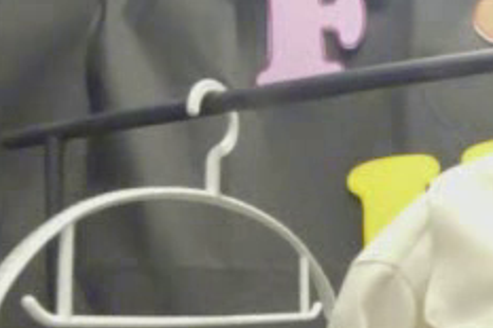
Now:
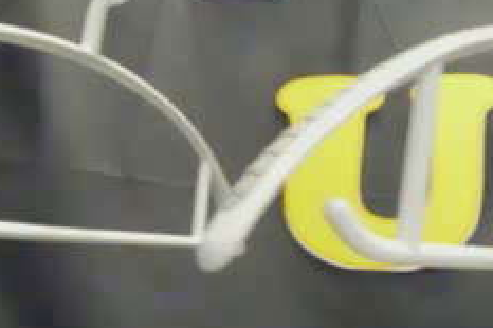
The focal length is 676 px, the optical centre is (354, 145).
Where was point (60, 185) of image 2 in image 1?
[171, 278]
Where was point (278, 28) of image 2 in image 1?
[338, 123]
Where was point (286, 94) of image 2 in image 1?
[355, 178]
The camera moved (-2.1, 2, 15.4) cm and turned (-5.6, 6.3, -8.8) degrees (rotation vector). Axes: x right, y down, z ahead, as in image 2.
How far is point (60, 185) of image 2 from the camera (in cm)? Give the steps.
Match in image 1: (171, 278)
Lens distortion: too large to triangulate
Depth ≈ 91.6 cm
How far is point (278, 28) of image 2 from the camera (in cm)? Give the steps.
Match in image 1: (338, 123)
Lens distortion: too large to triangulate
Depth ≈ 102.4 cm
